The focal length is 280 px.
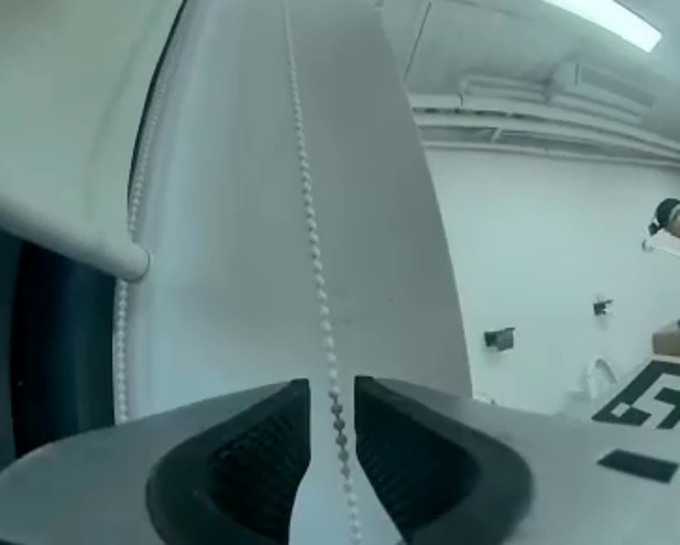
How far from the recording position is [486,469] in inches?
2.01

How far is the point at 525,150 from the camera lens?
2055mm

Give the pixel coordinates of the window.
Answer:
[4, 353]

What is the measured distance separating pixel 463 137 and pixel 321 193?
2.24 metres

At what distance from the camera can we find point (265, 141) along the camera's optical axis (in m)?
0.19

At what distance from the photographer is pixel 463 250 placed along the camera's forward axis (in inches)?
72.80

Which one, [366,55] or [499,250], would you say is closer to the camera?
[366,55]

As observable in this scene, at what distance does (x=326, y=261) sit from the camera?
17.5 cm

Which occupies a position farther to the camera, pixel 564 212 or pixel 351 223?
pixel 564 212

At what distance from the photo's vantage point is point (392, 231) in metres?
0.18

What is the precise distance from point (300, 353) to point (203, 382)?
62 mm

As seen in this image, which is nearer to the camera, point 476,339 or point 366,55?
point 366,55

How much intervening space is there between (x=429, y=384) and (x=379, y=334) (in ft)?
0.14

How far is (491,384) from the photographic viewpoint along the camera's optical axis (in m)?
1.64

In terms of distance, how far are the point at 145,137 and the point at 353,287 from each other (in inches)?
7.91

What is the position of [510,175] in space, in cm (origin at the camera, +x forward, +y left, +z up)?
(203.5, -139.6, 76.9)

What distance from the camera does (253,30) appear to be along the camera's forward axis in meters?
0.22

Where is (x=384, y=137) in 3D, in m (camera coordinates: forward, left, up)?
(0.196, -0.034, 0.101)

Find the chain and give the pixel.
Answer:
[308,201]
